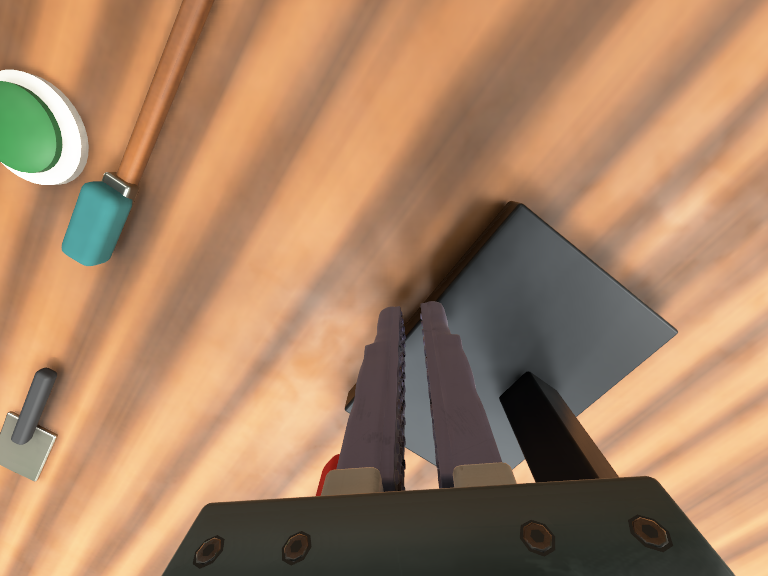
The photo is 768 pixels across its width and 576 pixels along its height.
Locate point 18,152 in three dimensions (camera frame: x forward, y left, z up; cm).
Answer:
(15.3, 17.7, 6.6)

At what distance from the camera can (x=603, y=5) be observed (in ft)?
0.44

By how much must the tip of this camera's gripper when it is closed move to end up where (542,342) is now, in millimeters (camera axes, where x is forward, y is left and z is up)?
(1, -69, -13)

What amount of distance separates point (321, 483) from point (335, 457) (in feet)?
0.04

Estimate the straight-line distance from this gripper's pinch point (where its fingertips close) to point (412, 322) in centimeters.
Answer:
1.0

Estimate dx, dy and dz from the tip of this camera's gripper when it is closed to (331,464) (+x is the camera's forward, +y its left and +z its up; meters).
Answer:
(-0.035, 0.037, -0.057)

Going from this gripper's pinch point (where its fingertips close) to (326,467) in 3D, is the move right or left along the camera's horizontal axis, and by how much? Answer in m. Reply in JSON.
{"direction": "left", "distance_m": 0.039}

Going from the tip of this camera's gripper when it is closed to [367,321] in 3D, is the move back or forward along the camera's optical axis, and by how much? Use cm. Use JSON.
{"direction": "forward", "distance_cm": 2.2}

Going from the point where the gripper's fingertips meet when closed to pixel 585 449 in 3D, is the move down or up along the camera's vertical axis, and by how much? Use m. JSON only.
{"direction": "down", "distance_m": 0.049}

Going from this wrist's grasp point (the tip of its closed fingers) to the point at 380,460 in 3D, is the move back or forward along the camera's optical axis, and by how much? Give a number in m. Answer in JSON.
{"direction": "back", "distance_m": 0.091}

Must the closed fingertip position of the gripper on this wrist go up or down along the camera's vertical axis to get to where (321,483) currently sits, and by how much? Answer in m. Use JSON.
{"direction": "down", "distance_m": 0.063}

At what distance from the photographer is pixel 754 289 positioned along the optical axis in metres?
0.17

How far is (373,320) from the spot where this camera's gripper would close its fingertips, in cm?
3.0

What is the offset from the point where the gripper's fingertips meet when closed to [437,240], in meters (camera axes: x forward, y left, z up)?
(0.003, -0.014, 0.042)

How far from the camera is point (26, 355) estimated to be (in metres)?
0.21

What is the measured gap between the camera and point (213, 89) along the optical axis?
0.15 metres

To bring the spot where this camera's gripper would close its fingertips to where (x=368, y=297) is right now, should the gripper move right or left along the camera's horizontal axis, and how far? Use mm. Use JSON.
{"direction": "left", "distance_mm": 24}

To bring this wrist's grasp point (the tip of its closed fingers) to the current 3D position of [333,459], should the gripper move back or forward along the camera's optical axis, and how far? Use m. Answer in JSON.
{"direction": "back", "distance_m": 0.033}
